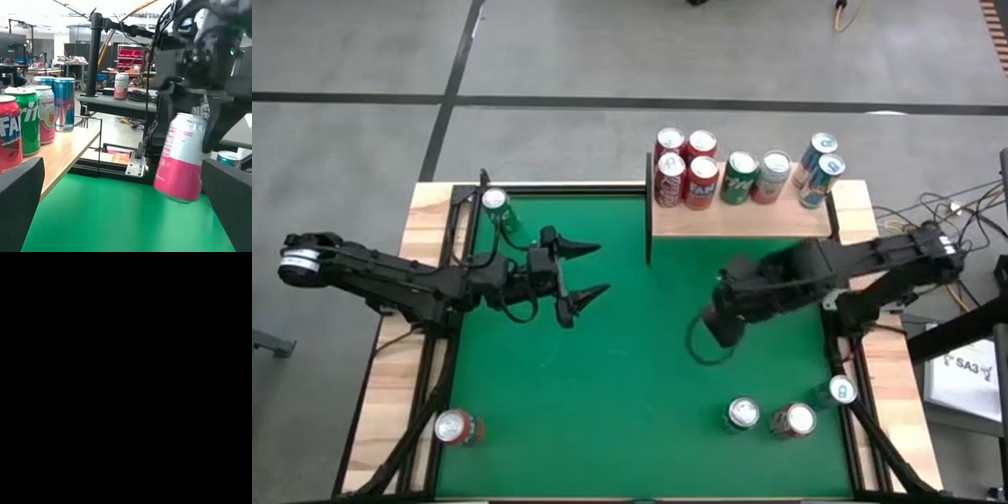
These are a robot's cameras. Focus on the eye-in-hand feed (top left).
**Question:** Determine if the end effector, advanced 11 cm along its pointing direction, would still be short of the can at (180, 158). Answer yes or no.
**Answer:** Yes.

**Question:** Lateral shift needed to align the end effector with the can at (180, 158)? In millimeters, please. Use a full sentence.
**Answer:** The left-right offset of the can at (180, 158) with respect to the end effector is 95 mm to the right.

